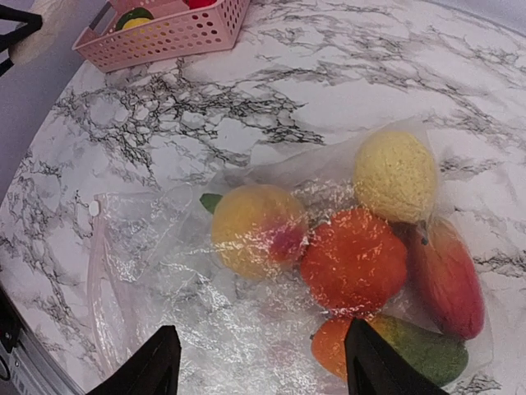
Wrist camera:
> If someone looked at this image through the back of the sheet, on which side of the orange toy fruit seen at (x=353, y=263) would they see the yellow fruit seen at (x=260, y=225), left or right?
right
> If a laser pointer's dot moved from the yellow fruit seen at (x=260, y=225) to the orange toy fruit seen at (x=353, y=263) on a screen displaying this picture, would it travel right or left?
right
